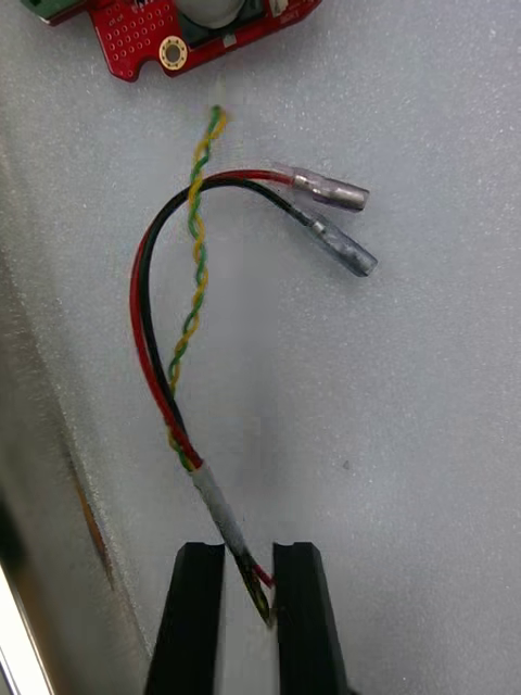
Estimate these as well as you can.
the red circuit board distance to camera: 9 centimetres
